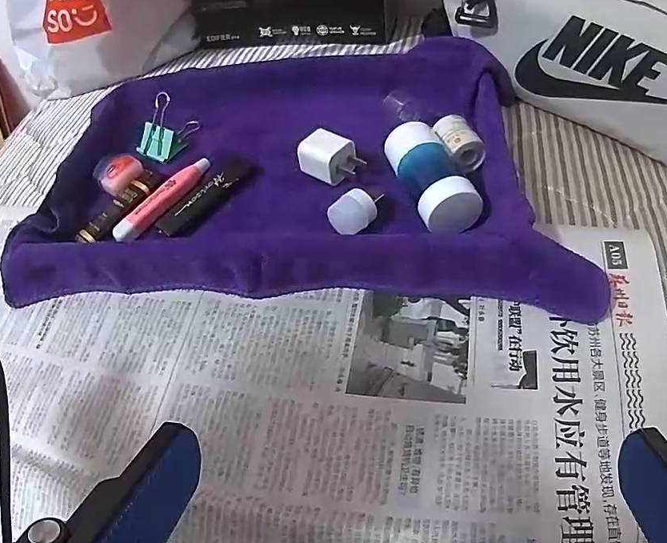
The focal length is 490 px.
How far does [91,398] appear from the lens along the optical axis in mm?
258

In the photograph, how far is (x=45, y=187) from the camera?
40.4 centimetres

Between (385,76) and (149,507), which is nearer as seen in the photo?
(149,507)

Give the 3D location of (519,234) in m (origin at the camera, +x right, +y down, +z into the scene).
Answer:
(0.094, -0.019, 0.238)

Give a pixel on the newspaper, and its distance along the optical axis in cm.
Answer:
[401, 463], 21.4 cm

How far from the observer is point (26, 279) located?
30.4 cm

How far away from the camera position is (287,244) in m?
0.259

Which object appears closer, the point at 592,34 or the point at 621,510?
the point at 621,510

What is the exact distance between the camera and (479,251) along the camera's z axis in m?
0.243

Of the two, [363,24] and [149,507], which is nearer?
[149,507]

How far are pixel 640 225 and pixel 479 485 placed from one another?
0.679 ft

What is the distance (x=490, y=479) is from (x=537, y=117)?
0.293 metres

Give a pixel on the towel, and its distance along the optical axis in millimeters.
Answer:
(256, 263), 267 millimeters

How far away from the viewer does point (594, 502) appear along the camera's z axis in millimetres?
181

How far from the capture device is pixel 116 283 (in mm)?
300

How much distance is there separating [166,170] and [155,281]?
11.8 centimetres

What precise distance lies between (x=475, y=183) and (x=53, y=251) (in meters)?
0.283

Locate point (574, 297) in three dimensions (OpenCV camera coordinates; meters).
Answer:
(0.126, 0.013, 0.237)

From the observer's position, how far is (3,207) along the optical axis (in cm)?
38.7
